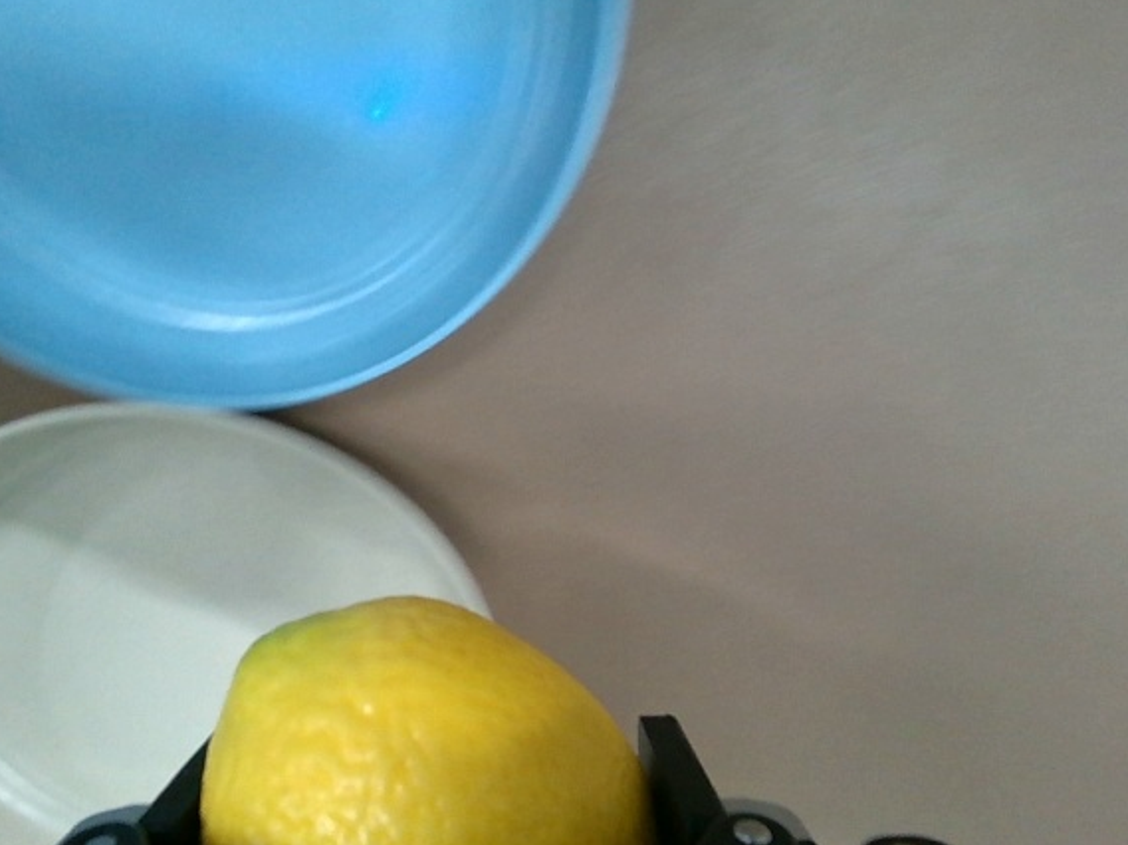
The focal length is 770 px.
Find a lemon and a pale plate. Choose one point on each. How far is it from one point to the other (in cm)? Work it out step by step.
Lemon: at (411, 770), depth: about 11.6 cm
Pale plate: at (72, 580), depth: about 24.9 cm
Gap in the image plane: about 12.7 cm
Depth gap = 24.9 - 11.6 = 13.3 cm
Distance = sqrt(gap in the image plane^2 + depth gap^2) = sqrt(12.7^2 + 13.3^2) = 18.4 cm
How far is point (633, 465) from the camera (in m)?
0.23
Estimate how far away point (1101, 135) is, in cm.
19.4
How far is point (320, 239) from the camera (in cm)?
20.7
